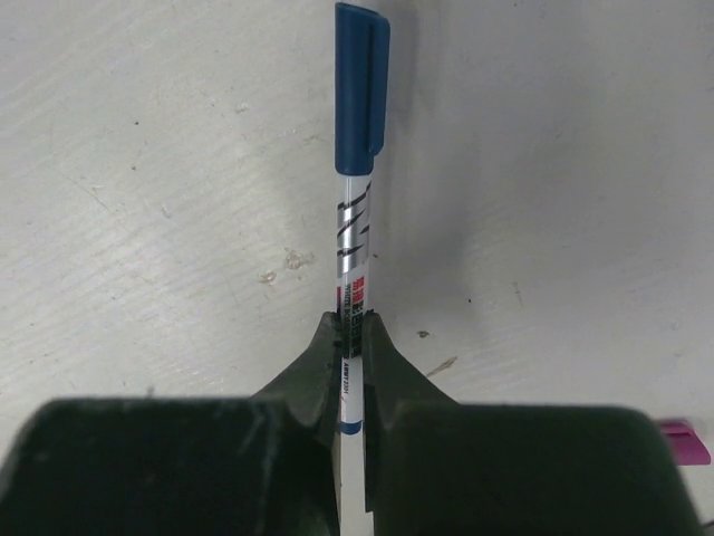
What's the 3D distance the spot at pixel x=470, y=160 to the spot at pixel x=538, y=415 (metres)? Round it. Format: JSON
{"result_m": 0.11}
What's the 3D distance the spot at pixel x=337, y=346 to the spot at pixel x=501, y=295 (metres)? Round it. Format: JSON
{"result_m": 0.07}
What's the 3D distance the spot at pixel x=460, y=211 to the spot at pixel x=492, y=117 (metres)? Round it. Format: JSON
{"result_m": 0.03}
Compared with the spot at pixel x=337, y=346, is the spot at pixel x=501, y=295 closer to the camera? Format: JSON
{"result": false}
